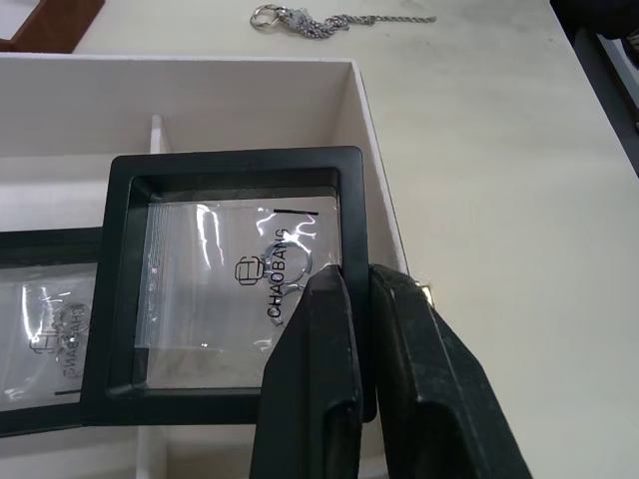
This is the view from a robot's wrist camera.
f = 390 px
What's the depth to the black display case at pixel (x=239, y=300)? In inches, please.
About 4.1 inches.
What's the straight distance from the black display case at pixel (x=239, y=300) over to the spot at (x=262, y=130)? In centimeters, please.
About 9.3 centimeters.
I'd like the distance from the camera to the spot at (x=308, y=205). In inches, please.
About 4.3 inches.
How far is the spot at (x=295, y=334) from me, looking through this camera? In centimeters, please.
About 7.3 centimeters.
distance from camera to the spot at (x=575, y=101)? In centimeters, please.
About 24.7 centimeters.
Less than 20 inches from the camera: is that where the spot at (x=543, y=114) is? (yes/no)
Yes.
